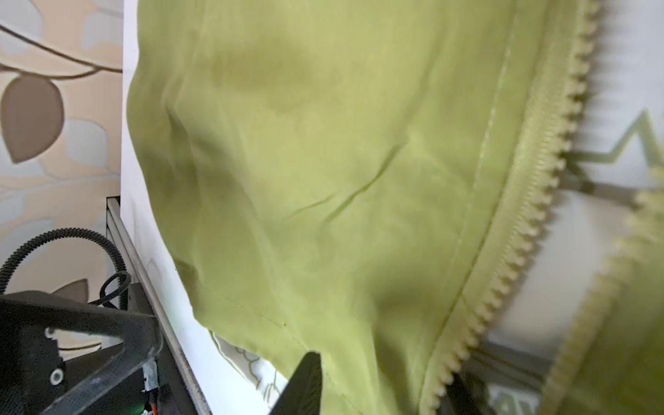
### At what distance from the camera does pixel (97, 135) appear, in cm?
about 51.3 centimeters

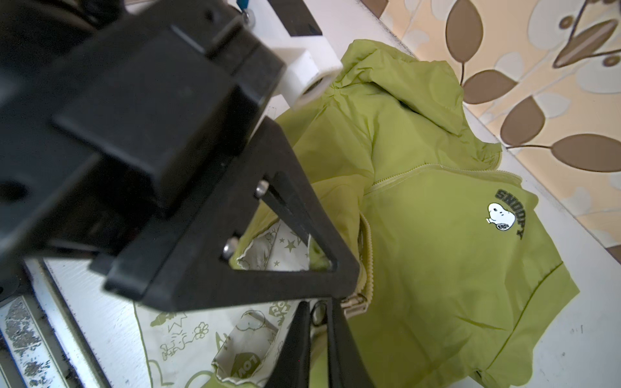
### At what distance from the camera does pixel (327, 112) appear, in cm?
about 34.8 centimeters

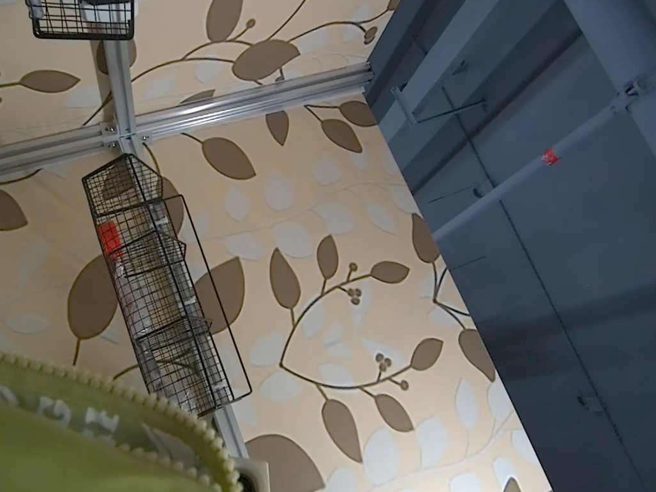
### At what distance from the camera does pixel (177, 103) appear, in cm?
about 79.8 centimeters

